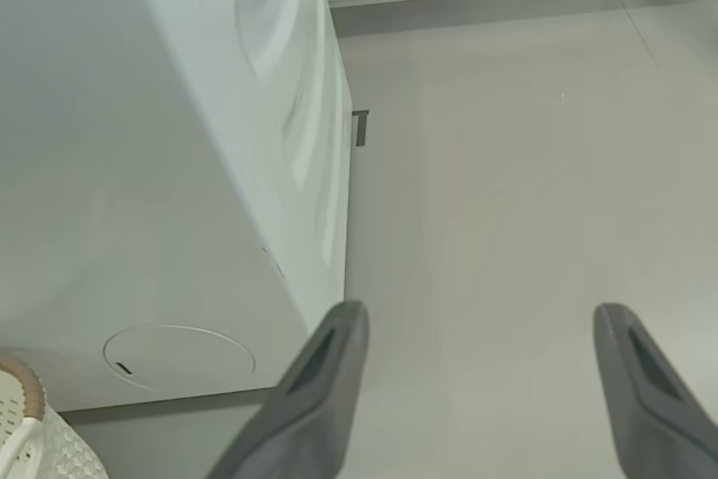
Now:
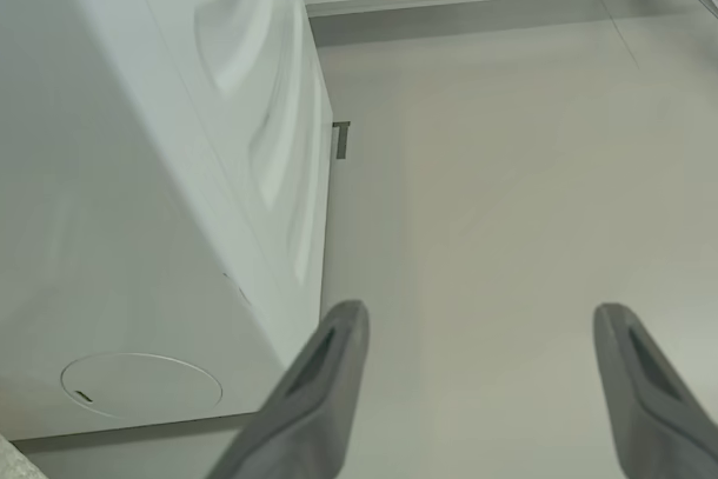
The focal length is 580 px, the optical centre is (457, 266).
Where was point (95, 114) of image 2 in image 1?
[150, 95]
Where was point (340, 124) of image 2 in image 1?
[359, 112]
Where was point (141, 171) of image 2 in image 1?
[189, 149]
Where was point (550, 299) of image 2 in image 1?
[566, 281]
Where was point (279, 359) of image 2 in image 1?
[309, 333]
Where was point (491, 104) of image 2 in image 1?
[506, 92]
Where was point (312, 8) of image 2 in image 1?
out of view
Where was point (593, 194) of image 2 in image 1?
[608, 180]
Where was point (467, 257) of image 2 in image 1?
[485, 240]
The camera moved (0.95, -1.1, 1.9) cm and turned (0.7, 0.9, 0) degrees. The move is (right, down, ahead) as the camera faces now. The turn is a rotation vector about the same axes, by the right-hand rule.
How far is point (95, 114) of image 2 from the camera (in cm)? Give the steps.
In image 1: (150, 95)
Lens distortion: small
Without the rotation = (150, 95) rotated by (-0.7, -0.9, 0) degrees = (139, 101)
Shift in x = 139 - 95 = 44 px
Pixels from centre = 139 - 457 = -318 px
Depth = (focal length × move right - pixels from centre × move ahead) / shift = (580 × 0.95 - (-318) × 1.9) / 44 = (551 - (-604.2)) / 44 = 1155.2 / 44 = 26.3 cm
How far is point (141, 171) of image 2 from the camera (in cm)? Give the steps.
In image 1: (189, 149)
Lens distortion: small
Without the rotation = (189, 149) rotated by (-0.7, -0.9, 0) degrees = (179, 156)
Shift in x = 179 - 141 = 38 px
Pixels from centre = 179 - 457 = -278 px
Depth = (focal length × move right - pixels from centre × move ahead) / shift = (580 × 0.95 - (-278) × 1.9) / 38 = (551 - (-528.2)) / 38 = 1079.2 / 38 = 28.4 cm
